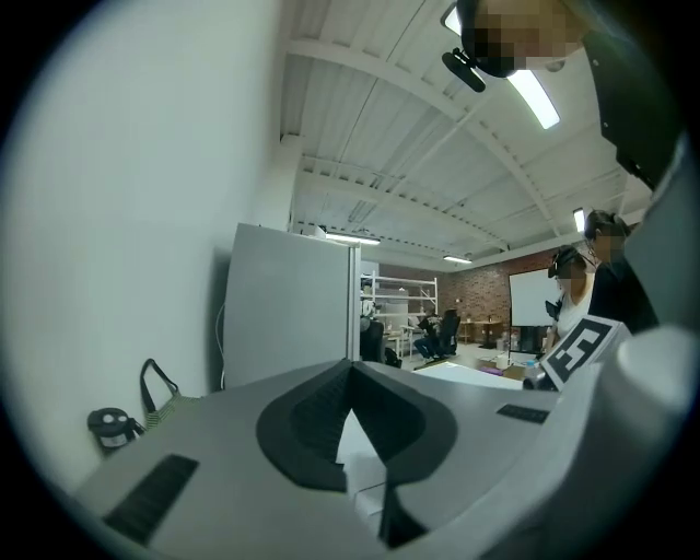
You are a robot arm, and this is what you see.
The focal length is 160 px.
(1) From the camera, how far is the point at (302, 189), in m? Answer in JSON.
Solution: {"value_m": 2.47}
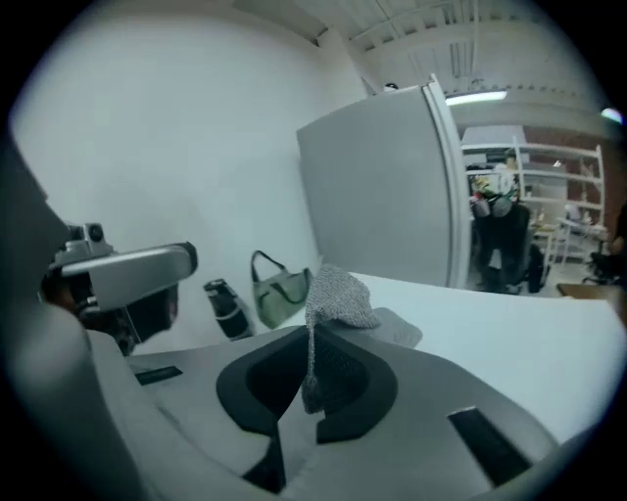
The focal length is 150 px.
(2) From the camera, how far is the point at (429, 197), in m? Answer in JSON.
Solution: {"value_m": 0.38}
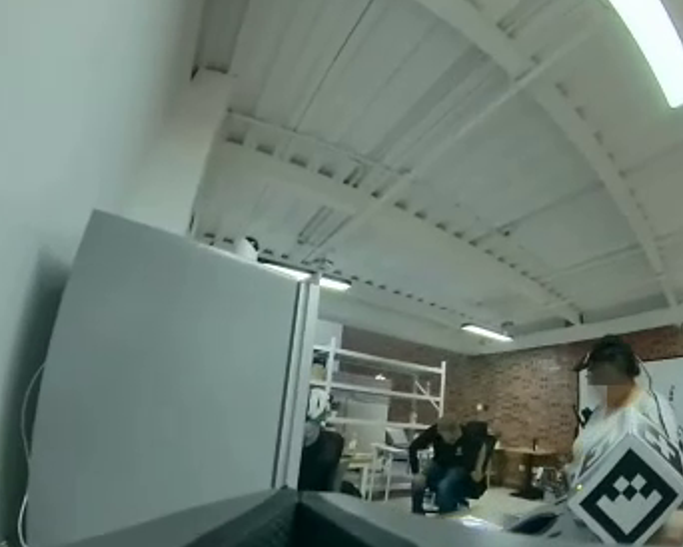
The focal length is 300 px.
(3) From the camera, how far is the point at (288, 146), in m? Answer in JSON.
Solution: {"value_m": 2.48}
